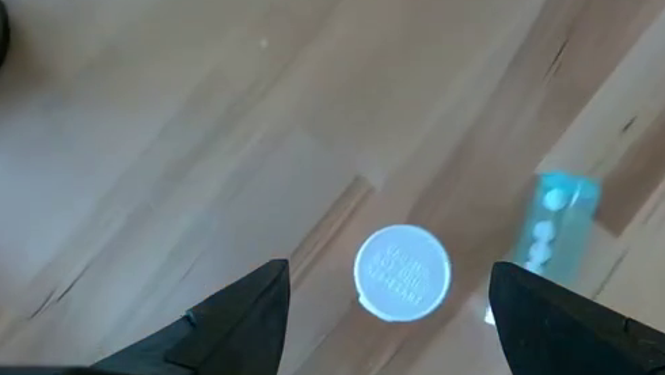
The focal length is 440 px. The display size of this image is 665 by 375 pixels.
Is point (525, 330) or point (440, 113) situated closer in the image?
point (525, 330)

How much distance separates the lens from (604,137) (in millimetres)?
180

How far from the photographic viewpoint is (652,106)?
0.180m

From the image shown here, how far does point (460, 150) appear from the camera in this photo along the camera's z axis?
186 mm

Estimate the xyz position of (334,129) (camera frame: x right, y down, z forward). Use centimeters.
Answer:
(0.1, -2.5, 19.1)

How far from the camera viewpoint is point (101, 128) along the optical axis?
200 mm

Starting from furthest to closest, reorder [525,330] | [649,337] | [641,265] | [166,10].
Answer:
[166,10]
[641,265]
[525,330]
[649,337]

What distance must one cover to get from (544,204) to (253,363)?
0.146 metres

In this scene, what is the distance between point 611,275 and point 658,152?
56mm

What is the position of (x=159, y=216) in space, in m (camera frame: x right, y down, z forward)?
(-0.075, 0.013, 0.194)

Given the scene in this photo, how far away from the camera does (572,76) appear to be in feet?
0.604

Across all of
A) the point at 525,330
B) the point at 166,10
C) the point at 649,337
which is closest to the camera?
the point at 649,337

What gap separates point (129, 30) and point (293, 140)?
90 millimetres

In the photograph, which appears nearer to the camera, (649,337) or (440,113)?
(649,337)

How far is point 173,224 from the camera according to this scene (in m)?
0.193

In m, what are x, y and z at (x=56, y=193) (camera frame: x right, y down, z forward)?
(-0.121, 0.003, 0.199)

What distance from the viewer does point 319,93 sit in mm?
193

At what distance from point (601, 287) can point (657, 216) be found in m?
0.038

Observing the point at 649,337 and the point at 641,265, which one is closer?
the point at 649,337

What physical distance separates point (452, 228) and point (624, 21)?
11.7 centimetres

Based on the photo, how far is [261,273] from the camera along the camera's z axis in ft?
0.315

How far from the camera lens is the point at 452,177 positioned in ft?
0.606

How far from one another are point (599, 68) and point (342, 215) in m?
0.127
